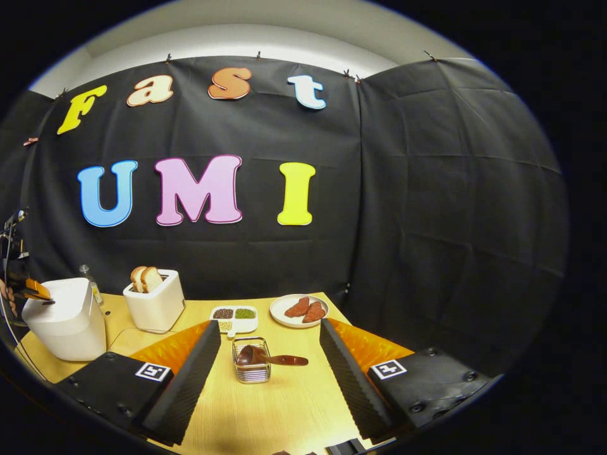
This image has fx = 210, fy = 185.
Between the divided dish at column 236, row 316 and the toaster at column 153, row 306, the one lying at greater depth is the divided dish.
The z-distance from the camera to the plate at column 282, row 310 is 65.0 cm.
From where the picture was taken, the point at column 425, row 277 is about 71.8 cm away.
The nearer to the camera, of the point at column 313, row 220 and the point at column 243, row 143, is the point at column 243, row 143.
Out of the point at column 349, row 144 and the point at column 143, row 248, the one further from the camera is the point at column 349, row 144.
